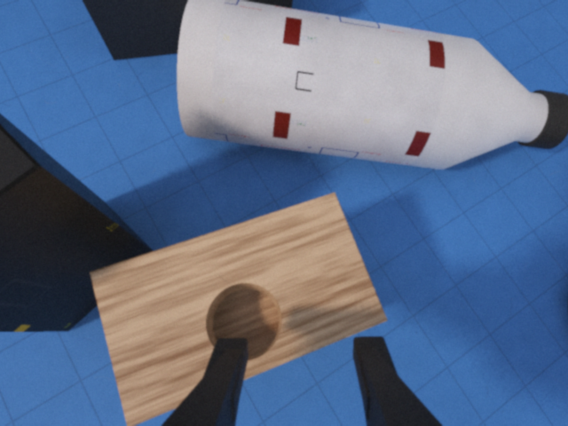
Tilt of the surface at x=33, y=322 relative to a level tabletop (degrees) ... 90
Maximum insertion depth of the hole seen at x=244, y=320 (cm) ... 2
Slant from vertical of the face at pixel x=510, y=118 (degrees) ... 43
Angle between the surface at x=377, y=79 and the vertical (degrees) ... 67
